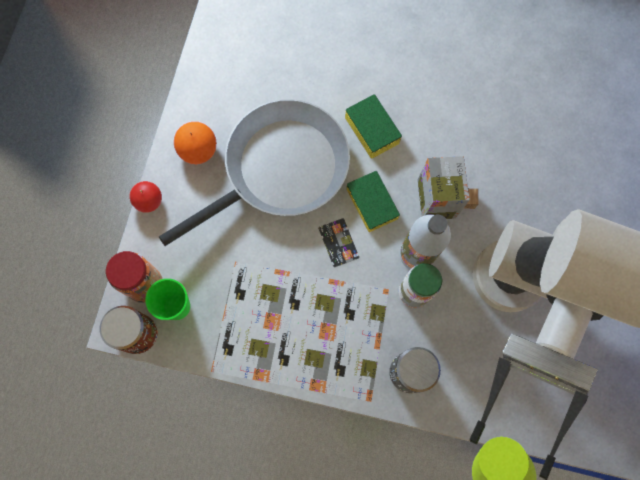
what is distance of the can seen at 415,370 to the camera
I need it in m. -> approximately 1.07m
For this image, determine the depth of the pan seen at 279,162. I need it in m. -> approximately 1.27m
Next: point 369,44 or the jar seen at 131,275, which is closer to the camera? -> the jar seen at 131,275
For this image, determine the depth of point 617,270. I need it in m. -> approximately 0.69m
